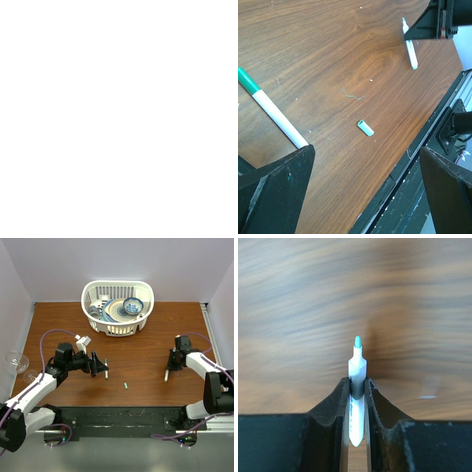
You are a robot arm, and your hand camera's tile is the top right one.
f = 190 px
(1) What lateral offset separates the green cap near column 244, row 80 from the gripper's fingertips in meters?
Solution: From here, 0.136 m to the left.
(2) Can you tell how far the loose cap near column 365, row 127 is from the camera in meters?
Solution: It's 0.319 m away.
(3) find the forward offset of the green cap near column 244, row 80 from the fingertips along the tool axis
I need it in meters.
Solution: 0.089 m ahead.
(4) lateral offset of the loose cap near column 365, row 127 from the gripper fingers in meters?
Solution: Probably 0.010 m to the left.
